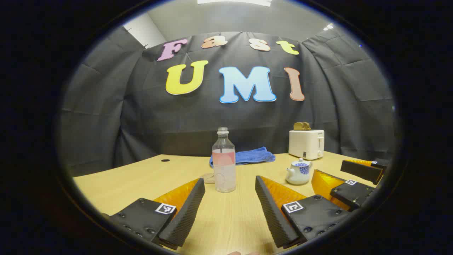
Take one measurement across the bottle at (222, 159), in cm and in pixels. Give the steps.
True size ~ 6.0 cm
Edge pixels: (213, 160), (235, 159)
Size in the image = sqrt((235 - 213)**2 + (160 - 159)**2) = 22 px
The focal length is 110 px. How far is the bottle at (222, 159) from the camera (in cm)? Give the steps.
Depth = focal length * true size / size in the image = 110 * 6.0 / 22 = 30.0 cm
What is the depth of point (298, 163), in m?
0.295
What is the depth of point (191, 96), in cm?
73.8
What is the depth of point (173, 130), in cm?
73.9
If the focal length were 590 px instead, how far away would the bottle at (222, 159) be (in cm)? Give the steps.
Depth = focal length * true size / size in the image = 590 * 6.0 / 22 = 160.9 cm
